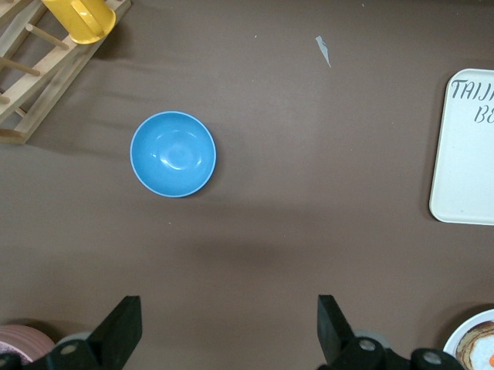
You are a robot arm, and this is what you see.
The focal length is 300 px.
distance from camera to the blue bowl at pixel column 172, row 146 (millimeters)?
That's 503 millimeters.
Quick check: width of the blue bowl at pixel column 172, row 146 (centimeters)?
I'd estimate 13.4 centimeters.
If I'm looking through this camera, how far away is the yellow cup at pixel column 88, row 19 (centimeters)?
Its depth is about 39.6 centimeters.
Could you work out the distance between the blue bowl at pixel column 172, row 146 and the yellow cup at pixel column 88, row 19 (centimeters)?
I get 20.7 centimeters.
